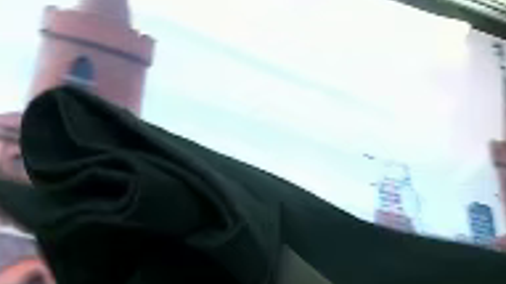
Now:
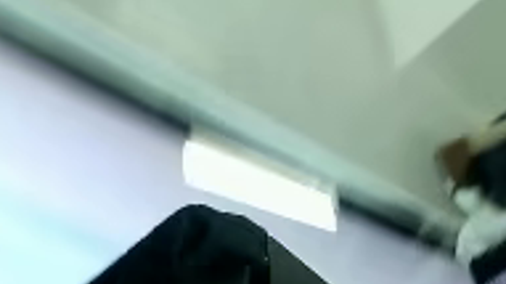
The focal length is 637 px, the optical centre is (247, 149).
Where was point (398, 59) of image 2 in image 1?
out of view
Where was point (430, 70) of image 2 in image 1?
out of view
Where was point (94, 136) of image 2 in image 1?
out of view
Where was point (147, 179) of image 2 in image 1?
out of view
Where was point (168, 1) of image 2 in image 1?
out of view
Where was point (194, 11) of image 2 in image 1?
out of view
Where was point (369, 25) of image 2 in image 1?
out of view
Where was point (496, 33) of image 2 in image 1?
out of view
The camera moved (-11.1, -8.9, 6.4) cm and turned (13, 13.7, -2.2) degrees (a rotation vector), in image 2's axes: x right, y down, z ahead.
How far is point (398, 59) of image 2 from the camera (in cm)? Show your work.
Match in image 1: out of view, so can't triangulate
Depth ≈ 115.6 cm
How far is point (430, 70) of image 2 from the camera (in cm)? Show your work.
Match in image 1: out of view, so can't triangulate
Depth ≈ 119.2 cm
